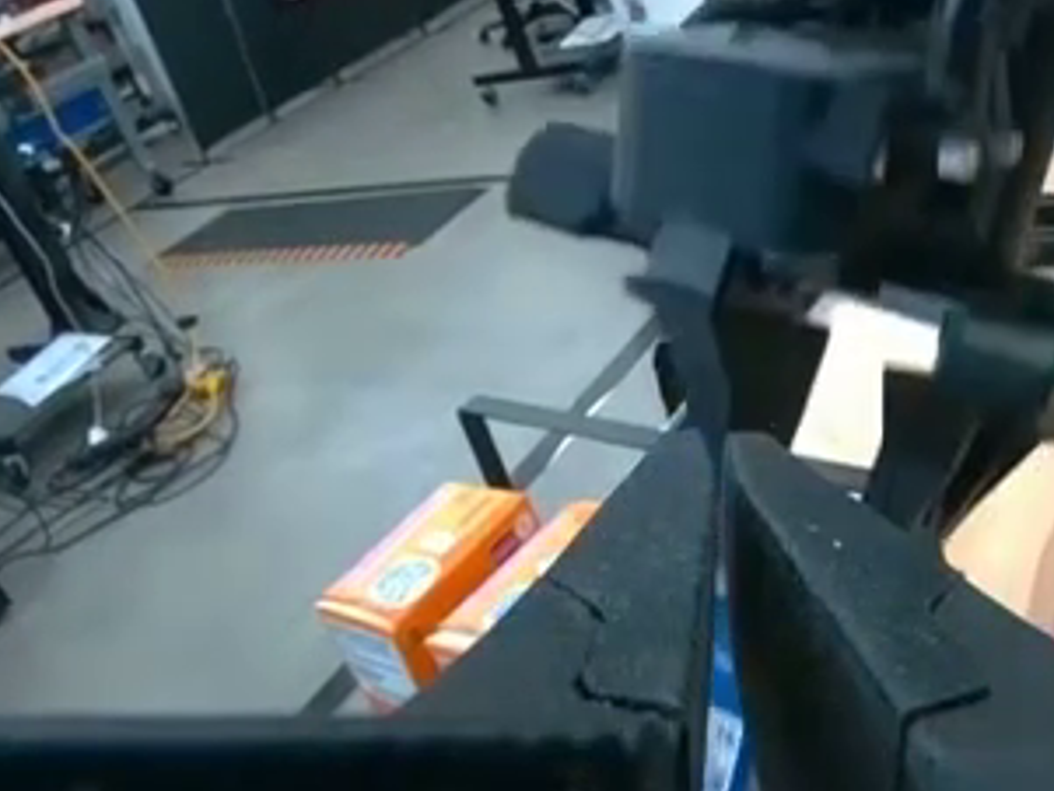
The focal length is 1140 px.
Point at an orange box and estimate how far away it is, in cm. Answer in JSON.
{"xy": [467, 530], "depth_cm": 40.2}
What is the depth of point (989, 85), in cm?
21.2
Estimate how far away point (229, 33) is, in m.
5.46
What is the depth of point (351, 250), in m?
3.85
